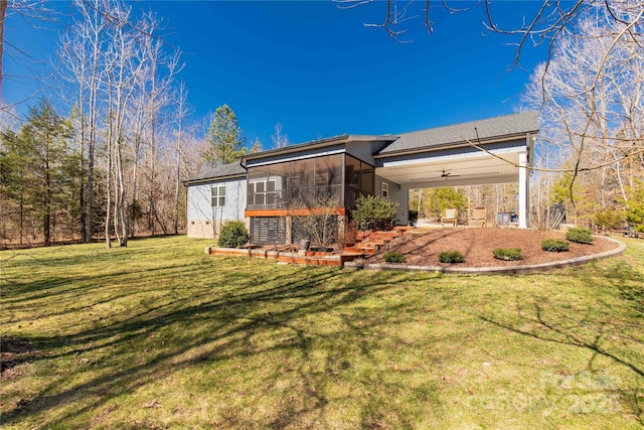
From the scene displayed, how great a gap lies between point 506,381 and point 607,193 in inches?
1043

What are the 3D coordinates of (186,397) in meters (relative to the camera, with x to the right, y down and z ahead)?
(-1.21, 1.63, 2.35)

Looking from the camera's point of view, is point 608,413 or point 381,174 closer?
point 608,413

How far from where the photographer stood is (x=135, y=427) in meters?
2.01

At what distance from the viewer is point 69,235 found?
18297 millimetres

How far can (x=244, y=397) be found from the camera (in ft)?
7.70

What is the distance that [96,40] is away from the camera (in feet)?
42.2

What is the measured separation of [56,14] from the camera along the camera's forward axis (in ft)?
9.52

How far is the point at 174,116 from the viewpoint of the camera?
25.0 metres

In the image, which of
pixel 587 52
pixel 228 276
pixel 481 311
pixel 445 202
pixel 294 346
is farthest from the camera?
pixel 445 202

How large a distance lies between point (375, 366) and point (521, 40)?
3.09 metres

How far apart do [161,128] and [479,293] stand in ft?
95.7

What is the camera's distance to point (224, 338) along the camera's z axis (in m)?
3.42

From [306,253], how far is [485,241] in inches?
208

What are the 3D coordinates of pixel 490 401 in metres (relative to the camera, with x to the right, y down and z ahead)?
(1.45, 1.60, 2.26)

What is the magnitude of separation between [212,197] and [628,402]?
61.9 feet

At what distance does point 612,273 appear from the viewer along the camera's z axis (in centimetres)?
521

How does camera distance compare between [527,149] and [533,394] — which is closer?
[533,394]

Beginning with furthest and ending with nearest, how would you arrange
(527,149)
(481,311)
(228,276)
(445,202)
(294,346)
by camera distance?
(445,202) > (527,149) > (228,276) > (481,311) > (294,346)

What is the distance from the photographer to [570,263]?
567cm

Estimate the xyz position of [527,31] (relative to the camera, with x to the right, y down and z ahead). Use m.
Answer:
(1.37, -1.22, 1.75)

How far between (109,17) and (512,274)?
769 centimetres

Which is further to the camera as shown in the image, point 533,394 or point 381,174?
point 381,174
